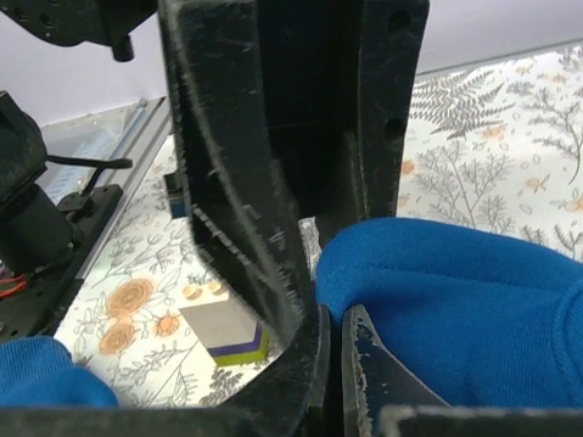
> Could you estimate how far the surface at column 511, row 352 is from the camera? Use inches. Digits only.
6.2
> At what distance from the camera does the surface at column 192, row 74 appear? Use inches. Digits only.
5.7
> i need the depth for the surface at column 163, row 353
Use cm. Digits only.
35.9
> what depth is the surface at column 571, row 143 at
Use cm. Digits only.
38.6
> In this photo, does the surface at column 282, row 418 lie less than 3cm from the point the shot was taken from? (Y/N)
N
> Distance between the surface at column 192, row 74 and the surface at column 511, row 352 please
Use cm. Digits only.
12.5
